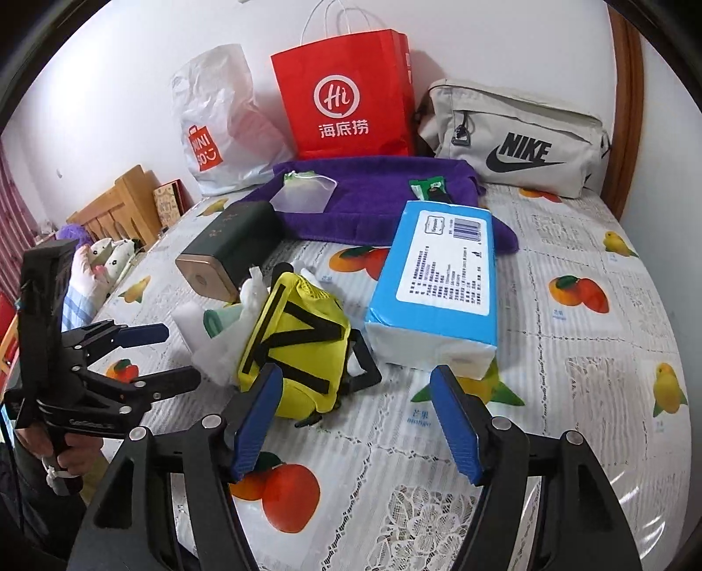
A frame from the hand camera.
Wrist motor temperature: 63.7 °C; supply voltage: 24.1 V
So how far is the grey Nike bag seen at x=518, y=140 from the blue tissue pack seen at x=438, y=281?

Approx. 0.346 m.

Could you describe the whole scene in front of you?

I see a table with a fruit-patterned cover, holding a purple cloth, a blue and white box, a dark box and a yellow item with black straps. Shopping bags and a grey Nike bag stand at the back against a pale wall. My gripper's jaws are at the bottom, and a hand holds another black gripper-like device on the left.

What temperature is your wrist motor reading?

My wrist motor is reading 63.7 °C.

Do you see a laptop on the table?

No, there's no laptop.

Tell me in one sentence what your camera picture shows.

It shows a gripper's view of a table covered with a fruit-print cloth, with bags, boxes and a purple cloth on it.

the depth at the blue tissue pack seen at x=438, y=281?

Approx. 0.186 m.

